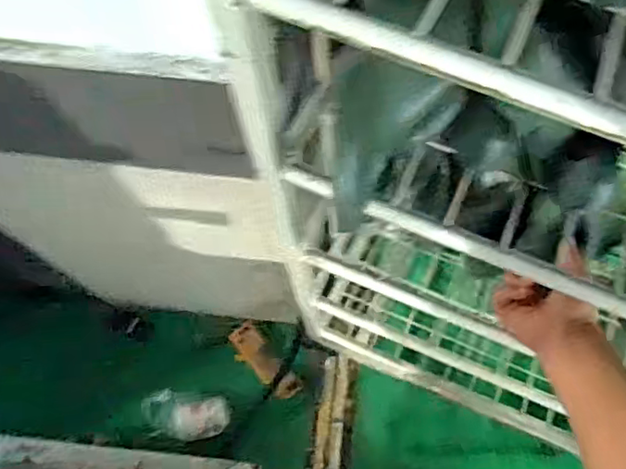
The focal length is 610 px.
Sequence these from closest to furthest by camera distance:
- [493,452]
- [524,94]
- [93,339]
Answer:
1. [524,94]
2. [493,452]
3. [93,339]

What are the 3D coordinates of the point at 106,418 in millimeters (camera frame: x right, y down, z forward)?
(-443, 401, 1350)

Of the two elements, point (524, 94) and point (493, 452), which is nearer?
point (524, 94)

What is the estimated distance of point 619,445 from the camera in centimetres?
43.5

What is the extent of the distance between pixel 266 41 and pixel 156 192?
37.4 centimetres

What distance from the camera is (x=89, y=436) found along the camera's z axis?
52.16 inches

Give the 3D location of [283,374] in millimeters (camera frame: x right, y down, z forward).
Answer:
(-61, 320, 1387)

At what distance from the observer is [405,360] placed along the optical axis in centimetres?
119.6

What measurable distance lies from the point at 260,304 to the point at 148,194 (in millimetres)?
583

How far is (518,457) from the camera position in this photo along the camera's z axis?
122.0 cm

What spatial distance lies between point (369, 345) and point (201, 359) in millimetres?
430

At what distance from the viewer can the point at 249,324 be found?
1.43 metres

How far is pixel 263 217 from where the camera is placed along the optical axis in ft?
3.11

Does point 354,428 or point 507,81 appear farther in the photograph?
point 354,428

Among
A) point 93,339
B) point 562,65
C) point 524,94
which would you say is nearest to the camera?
point 524,94

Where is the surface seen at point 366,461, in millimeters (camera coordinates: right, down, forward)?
(124, 512, 1356)

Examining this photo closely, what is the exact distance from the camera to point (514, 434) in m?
1.23

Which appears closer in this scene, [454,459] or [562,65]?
[562,65]

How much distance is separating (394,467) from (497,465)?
0.23 meters

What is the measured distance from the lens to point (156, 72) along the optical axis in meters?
0.58

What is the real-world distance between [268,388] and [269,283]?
240 mm

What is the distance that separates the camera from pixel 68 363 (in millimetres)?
1351

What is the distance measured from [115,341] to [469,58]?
1225mm
